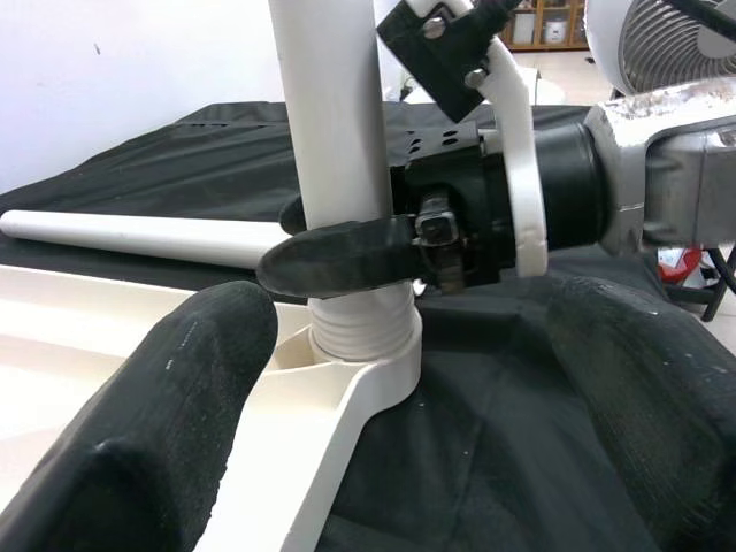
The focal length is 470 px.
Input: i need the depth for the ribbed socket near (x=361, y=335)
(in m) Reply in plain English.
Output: From the viewpoint of this photo, the ribbed socket near (x=361, y=335) is 0.208 m away.
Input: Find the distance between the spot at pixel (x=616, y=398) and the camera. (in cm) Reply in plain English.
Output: Looking through the camera, the spot at pixel (x=616, y=398) is about 7.6 cm away.
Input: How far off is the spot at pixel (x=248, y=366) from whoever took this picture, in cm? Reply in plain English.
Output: The distance between the lens and the spot at pixel (x=248, y=366) is 8.6 cm.
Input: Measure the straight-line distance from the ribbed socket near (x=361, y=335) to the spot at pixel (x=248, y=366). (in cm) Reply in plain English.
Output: Between the ribbed socket near (x=361, y=335) and the spot at pixel (x=248, y=366), the distance is 12.4 cm.
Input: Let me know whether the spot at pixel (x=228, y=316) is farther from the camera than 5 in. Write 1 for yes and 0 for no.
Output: 0
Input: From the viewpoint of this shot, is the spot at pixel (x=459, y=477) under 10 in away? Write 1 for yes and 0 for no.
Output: 1
